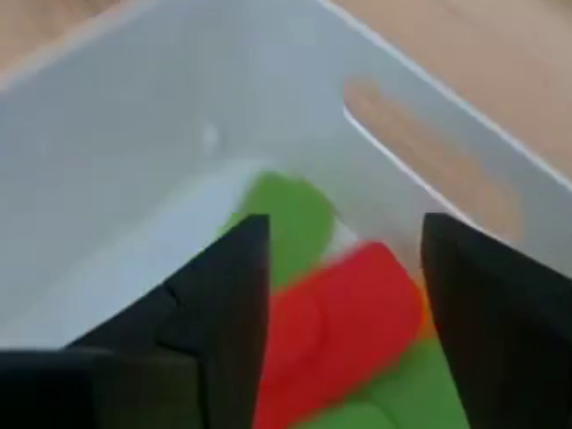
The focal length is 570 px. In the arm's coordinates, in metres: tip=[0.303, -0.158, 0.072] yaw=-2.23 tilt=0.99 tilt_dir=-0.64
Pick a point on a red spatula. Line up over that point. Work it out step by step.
Red spatula: pixel (332, 320)
Where the gripper would land: (335, 314)
Error right in the picture ≈ -0.002 m
Error up in the picture ≈ -0.001 m
Picture right, in the arm's axes = (cos(yaw), sin(yaw)) = (cos(-2.23), sin(-2.23)) = (-0.612, -0.790)
Picture up, in the arm's axes = (-sin(yaw), cos(yaw)) = (0.790, -0.612)
Move = error right × picture right + error up × picture up = -0.002 × (-0.612, -0.790) + (-0.001) × (0.790, -0.612) = (0.000, 0.002) m
New position = tip + move = (0.303, -0.158) + (0.000, 0.002) = (0.303, -0.156) m
Distance to move = √(0.000² + 0.002²) = 0.002 m
Already lined up (within 0.02 m)? 0.002 < 0.02, so yes
